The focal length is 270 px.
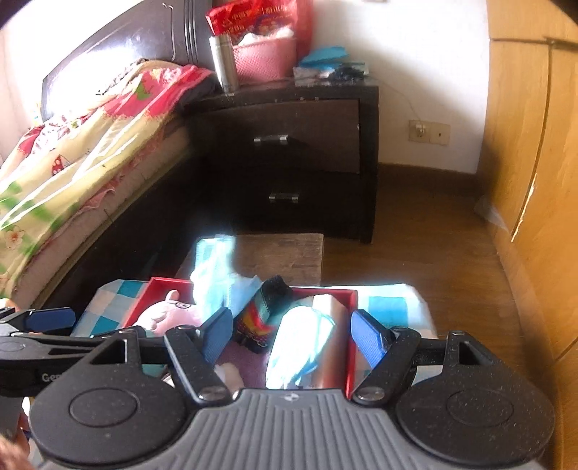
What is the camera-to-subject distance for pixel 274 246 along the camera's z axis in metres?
0.489

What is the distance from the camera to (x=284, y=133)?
627 millimetres

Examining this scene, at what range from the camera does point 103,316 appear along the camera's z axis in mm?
377

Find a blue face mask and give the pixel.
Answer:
(211, 275)

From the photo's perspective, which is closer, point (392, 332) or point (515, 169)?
point (392, 332)

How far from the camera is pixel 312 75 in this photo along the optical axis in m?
0.663

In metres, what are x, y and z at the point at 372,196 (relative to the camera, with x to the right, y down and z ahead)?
(0.216, -0.148, 0.690)

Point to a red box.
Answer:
[352,300]

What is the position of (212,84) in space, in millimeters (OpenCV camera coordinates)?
(-242, -513, 683)

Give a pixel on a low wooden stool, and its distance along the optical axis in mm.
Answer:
(285,253), 471 mm

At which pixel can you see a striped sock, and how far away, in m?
(260, 318), 0.255 m

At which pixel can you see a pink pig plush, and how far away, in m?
(170, 315), 0.267 m

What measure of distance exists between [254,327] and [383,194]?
2.942 ft

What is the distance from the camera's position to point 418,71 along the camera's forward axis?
0.709 meters

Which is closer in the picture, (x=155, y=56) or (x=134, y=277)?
(x=134, y=277)

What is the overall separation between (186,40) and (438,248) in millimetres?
1135

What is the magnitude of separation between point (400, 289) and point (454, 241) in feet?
1.878

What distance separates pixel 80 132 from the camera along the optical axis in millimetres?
521

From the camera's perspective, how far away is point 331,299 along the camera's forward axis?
0.255 m

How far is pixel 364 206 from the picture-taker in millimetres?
714

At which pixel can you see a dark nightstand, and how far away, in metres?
(289, 152), 0.661 metres

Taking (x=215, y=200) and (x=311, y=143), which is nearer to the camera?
(x=311, y=143)

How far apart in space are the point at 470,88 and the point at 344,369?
1.015m
